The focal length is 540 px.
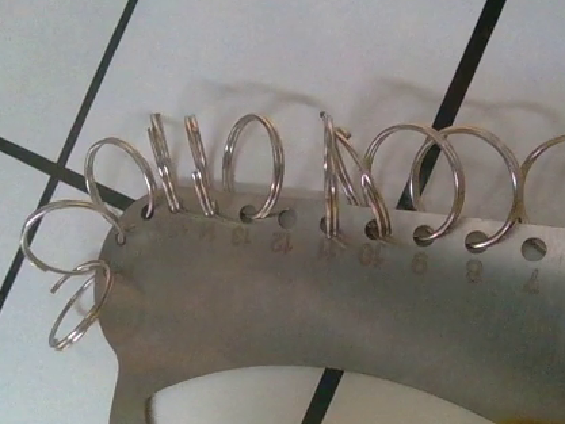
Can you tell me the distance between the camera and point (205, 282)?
123 mm

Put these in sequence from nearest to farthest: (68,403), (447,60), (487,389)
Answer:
(487,389), (447,60), (68,403)

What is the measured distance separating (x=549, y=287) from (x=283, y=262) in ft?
0.174

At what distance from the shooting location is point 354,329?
0.104 m

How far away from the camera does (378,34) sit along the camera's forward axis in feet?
0.391

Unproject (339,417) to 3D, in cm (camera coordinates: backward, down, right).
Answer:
(-10.1, 4.0, 1.1)

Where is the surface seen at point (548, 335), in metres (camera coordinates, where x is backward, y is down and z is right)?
(-0.087, 0.021, 0.046)

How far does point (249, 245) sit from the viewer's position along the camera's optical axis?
12.0 cm

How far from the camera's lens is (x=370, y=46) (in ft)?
0.392

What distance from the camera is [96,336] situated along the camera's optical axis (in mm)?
135

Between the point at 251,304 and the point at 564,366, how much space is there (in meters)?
0.063

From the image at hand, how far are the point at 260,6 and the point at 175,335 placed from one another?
82 millimetres

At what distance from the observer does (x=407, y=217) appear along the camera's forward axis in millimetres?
105

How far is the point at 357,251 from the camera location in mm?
108

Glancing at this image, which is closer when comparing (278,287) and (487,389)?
(487,389)

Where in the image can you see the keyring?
[457,188]

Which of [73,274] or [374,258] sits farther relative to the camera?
[73,274]

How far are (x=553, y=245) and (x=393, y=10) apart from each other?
2.43 inches
